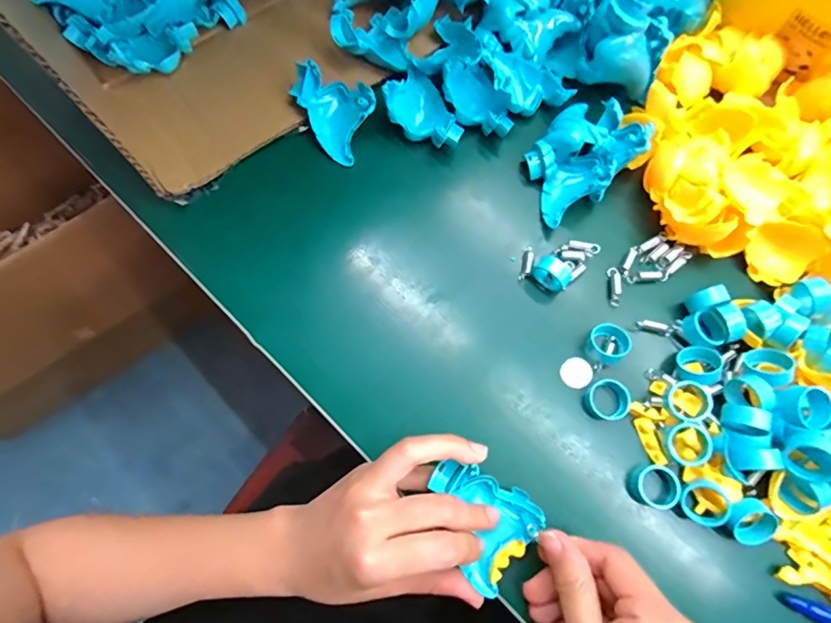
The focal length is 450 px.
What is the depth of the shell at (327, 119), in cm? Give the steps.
Edge pixels: (295, 64), (376, 101)
Real size ≈ 6.9 cm
Size in pixels = sqrt((376 - 295)^2 + (101 - 64)^2) = 89 px
Distance = focal length * real size / size in pixels = 450 * 6.9 / 89 = 34.9 cm
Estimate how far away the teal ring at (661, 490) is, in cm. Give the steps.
Edge pixels: (626, 487), (681, 487)
Real size ≈ 3.4 cm
Size in pixels = 681 - 626 = 55 px
Distance = focal length * real size / size in pixels = 450 * 3.4 / 55 = 27.8 cm
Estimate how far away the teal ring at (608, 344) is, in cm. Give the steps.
Edge pixels: (585, 345), (631, 345)
Real size ≈ 3.1 cm
Size in pixels = 631 - 585 = 46 px
Distance = focal length * real size / size in pixels = 450 * 3.1 / 46 = 30.3 cm
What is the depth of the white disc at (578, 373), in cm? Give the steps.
Edge pixels: (558, 373), (593, 373)
Real size ≈ 2.3 cm
Size in pixels = 593 - 558 = 35 px
Distance = focal length * real size / size in pixels = 450 * 2.3 / 35 = 29.6 cm
